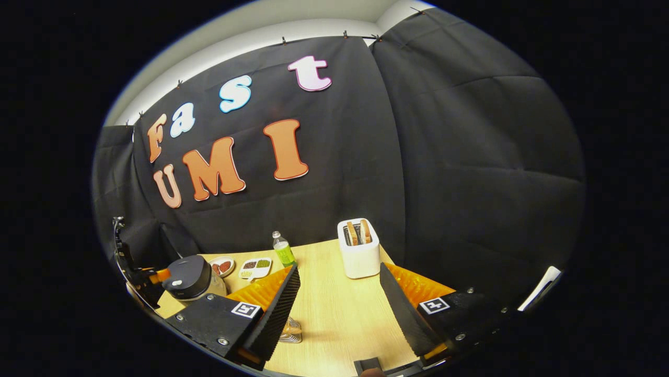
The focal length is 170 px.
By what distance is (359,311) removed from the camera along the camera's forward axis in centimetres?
34.2

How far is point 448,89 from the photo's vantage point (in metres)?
0.412

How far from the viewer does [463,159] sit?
1.561 feet

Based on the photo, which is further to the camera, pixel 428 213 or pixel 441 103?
pixel 428 213

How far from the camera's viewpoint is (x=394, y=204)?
839mm

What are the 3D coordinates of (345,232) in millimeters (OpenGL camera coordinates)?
(34, -158, -567)

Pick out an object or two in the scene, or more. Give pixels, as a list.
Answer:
- chopstick holder (289,331)

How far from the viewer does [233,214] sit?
2.521 feet

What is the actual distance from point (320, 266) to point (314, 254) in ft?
0.349

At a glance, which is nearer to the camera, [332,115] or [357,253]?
[357,253]

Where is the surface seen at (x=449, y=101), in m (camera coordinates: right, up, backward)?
(0.436, 0.397, -0.436)

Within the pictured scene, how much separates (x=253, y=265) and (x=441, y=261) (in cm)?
91.6

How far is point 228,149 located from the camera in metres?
0.675

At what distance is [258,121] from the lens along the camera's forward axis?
2.172 feet

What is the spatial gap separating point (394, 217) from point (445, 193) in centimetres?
33.0

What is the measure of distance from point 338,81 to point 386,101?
26.1cm

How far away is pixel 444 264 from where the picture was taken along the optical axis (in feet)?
2.060

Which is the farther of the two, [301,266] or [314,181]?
[314,181]
